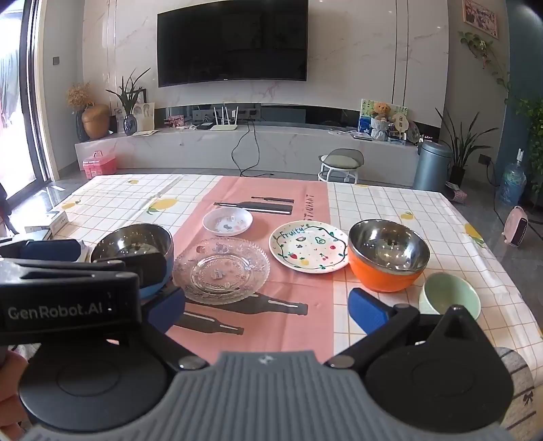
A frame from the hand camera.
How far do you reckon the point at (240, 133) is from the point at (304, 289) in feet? Around 5.2 ft.
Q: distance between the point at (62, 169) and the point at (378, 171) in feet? They're about 9.7 ft apart.
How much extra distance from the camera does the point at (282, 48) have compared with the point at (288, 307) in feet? The point at (282, 48) is 3.8 ft farther back.
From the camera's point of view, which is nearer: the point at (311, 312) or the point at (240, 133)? The point at (311, 312) is closer.
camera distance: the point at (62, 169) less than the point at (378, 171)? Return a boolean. false
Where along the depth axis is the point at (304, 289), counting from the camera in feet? Depth: 1.1 ft.
